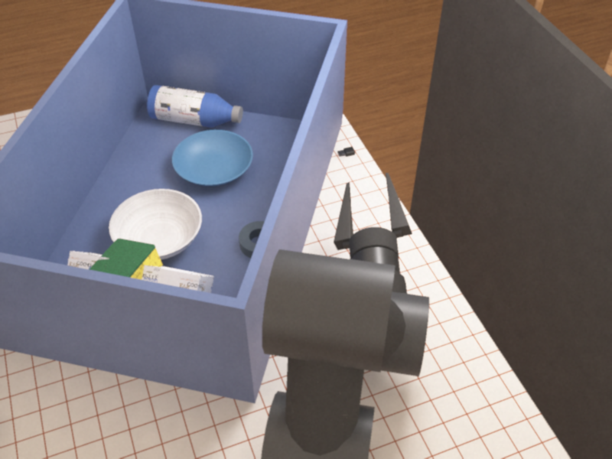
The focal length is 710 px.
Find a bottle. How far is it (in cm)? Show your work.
Position in the image: (190, 107)
Endpoints: (147, 100), (242, 115)
Apparent span = √((242 - 147)² + (115 - 100)²) = 96 px
True span ≈ 17.7 cm
Depth = focal length · true span / apparent span = 710 · 17.7 / 96 = 130.9 cm
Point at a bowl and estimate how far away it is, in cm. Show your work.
Position in the image: (212, 157)
Endpoints: (172, 157), (252, 157)
Apparent span = 252 - 172 = 80 px
True span ≈ 13.9 cm
Depth = focal length · true span / apparent span = 710 · 13.9 / 80 = 123.4 cm
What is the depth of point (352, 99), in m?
2.547
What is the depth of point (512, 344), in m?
1.712
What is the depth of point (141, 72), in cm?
134.7
